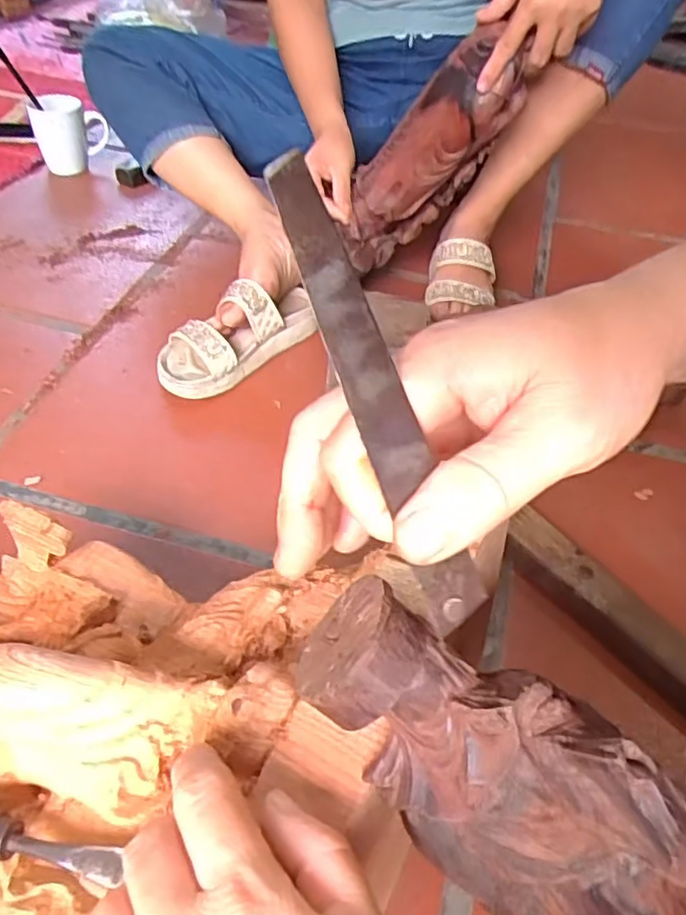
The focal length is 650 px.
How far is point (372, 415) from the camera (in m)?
0.185
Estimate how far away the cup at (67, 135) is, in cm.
105.3
